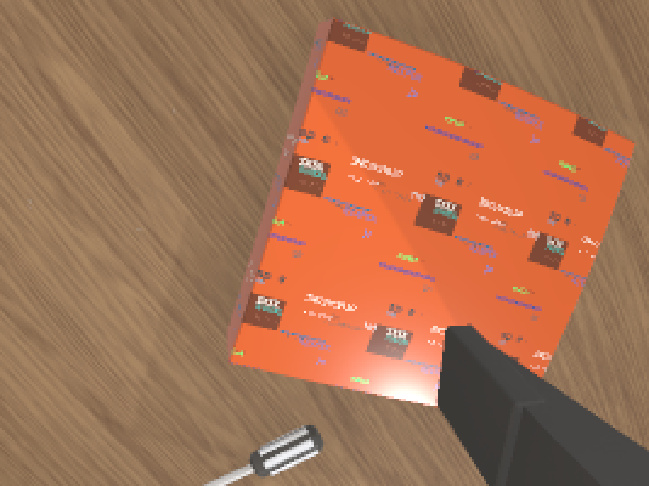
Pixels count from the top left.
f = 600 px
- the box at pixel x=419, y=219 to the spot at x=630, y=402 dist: 12 in
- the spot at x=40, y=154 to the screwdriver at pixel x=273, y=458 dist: 10 in
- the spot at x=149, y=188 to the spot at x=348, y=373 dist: 7 in
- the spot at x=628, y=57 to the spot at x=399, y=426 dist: 13 in
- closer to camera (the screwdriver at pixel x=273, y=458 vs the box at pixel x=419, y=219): the box
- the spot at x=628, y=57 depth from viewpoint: 15 in
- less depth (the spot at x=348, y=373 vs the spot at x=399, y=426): the spot at x=348, y=373
